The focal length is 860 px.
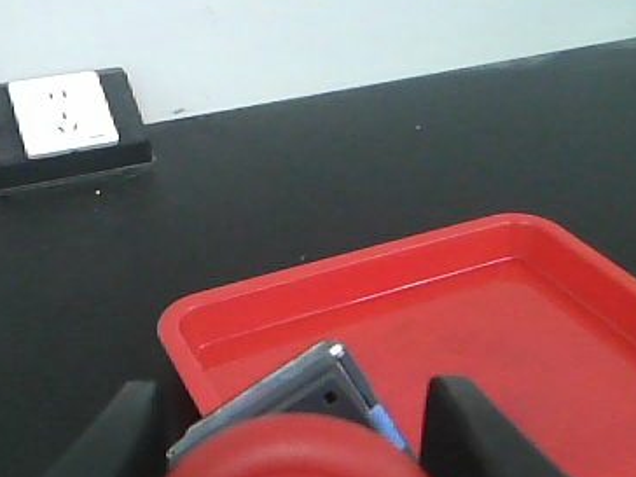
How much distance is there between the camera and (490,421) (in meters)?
0.101

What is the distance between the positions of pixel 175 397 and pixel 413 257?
212 mm

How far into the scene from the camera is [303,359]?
0.675ft

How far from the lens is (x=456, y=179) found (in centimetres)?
82.7

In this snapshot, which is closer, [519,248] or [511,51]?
[519,248]

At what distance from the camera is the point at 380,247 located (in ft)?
2.156

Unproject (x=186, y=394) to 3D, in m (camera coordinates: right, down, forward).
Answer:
(-0.086, 0.101, 0.560)

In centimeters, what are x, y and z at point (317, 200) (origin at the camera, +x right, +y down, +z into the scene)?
(-0.1, -3.5, 78.5)

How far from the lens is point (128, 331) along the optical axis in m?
0.616

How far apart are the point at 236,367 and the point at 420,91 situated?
52.7 cm

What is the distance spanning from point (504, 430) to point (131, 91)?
0.804m

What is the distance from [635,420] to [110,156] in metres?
0.517

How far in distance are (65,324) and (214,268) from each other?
0.410 ft

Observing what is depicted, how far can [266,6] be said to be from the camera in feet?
3.014

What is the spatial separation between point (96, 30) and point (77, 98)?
7.5 centimetres

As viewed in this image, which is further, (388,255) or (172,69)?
(172,69)

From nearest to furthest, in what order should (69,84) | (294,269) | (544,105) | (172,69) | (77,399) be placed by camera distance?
(77,399)
(294,269)
(69,84)
(172,69)
(544,105)

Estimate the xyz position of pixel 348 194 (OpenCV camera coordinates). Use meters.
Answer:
(0.028, -0.041, 0.796)

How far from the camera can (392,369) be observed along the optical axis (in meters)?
0.582

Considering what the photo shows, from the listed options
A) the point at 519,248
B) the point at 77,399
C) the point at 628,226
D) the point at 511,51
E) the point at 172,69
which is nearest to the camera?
the point at 77,399

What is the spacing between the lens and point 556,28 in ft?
3.656

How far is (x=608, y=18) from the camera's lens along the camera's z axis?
1.146 metres

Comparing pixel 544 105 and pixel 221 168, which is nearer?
pixel 221 168
